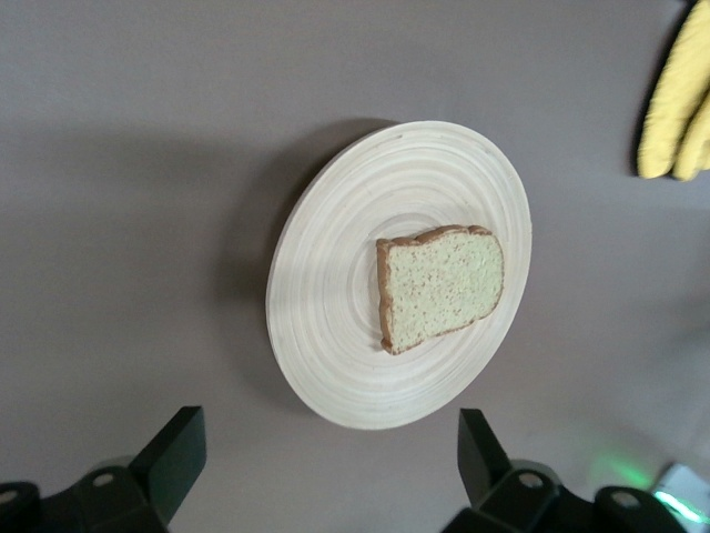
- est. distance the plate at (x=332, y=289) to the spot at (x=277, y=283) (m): 0.07
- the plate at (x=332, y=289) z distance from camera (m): 0.39
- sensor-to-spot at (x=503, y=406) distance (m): 0.62
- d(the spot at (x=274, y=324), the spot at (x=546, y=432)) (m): 0.57
